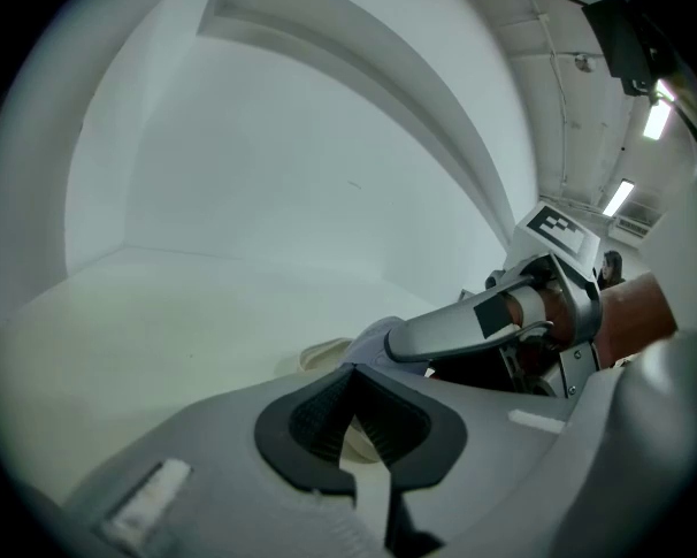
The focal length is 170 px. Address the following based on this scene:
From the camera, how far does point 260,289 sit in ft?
1.002

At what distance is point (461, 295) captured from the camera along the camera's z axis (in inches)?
48.98

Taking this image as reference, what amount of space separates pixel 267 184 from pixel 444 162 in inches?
30.76

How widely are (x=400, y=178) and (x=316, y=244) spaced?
1.313ft

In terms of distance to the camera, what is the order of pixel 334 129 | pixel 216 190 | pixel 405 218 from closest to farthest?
pixel 216 190, pixel 334 129, pixel 405 218

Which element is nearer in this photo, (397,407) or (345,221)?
(397,407)

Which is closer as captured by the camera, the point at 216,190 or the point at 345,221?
the point at 216,190

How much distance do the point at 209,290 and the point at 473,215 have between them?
4.450 ft

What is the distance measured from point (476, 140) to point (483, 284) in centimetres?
148.7

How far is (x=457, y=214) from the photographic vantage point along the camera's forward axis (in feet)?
2.804

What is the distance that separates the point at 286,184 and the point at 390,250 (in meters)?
0.441

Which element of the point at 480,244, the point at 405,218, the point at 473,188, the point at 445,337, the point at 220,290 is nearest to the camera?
the point at 445,337

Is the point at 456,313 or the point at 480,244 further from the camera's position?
the point at 480,244

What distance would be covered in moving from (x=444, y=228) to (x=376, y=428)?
96.0cm

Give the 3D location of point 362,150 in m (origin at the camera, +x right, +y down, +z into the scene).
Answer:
(0.045, -0.403, 0.469)

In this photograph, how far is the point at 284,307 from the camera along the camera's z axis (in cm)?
28.3

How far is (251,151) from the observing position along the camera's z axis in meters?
0.328

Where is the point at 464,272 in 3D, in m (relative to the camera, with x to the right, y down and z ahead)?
(0.852, -0.053, 1.143)

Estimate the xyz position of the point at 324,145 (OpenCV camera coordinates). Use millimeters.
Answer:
(-65, -371, 411)

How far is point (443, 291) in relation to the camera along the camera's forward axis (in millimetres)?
1055

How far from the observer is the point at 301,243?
484mm

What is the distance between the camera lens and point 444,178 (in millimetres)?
704

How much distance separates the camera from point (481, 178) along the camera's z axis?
83.5 centimetres
